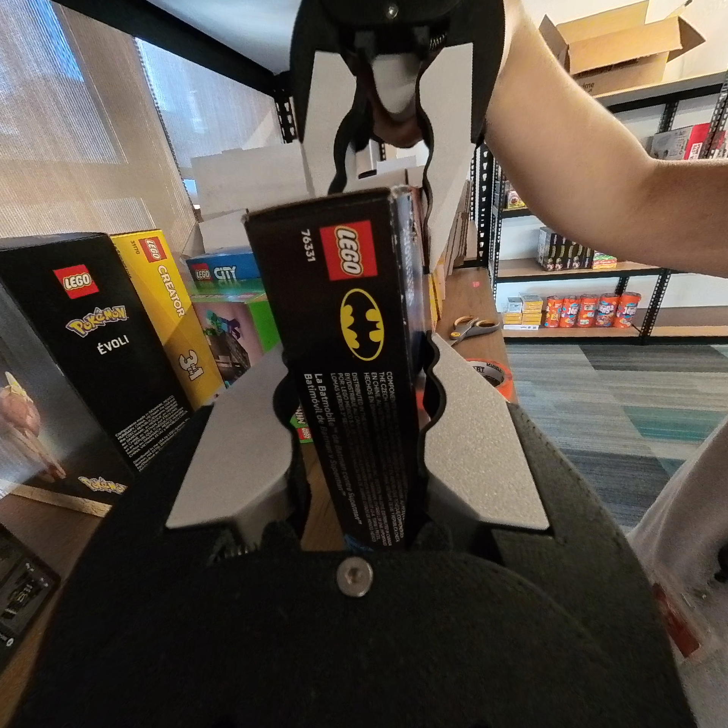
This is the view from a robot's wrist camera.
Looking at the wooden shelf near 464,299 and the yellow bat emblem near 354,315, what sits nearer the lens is the yellow bat emblem.
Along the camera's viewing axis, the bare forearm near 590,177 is 10.7 in out.
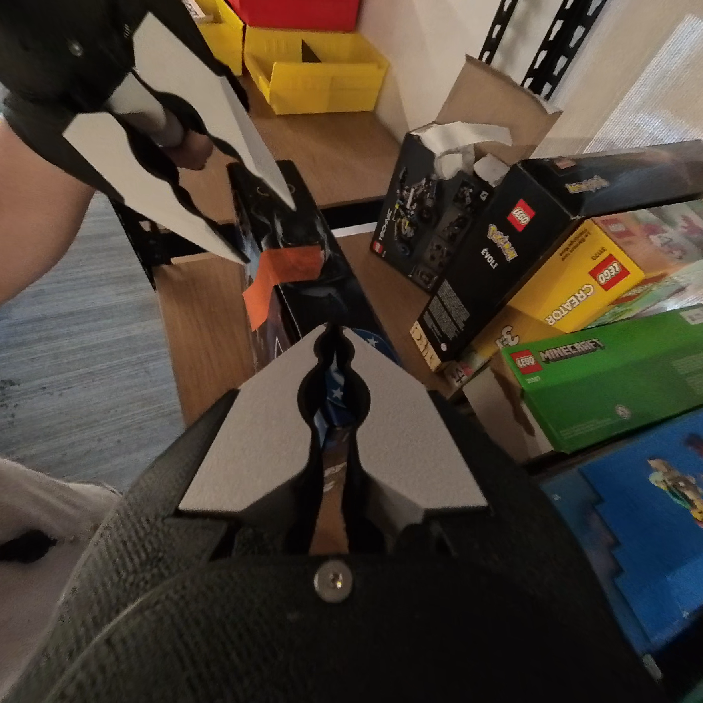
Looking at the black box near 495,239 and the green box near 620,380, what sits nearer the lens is the green box.
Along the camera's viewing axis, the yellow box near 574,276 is 10.9 in out.
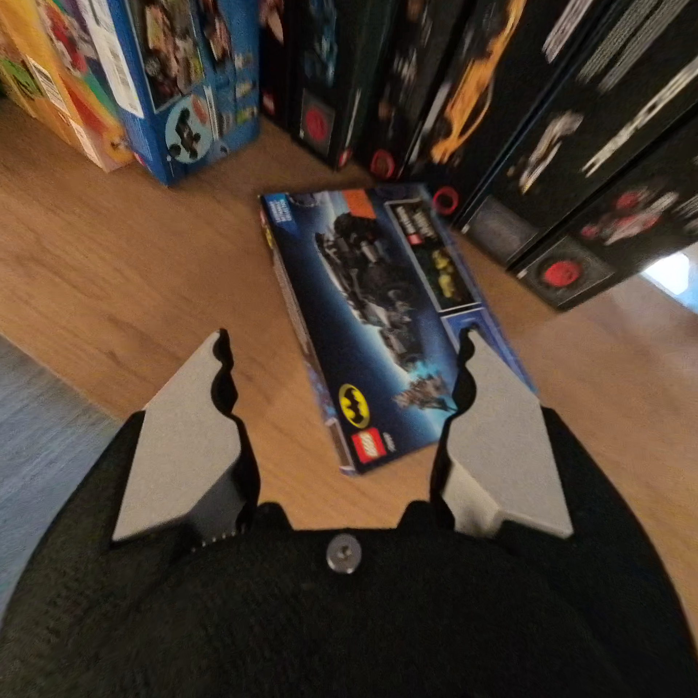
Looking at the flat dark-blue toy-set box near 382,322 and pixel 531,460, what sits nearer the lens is pixel 531,460.
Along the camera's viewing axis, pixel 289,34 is 11.5 in out.
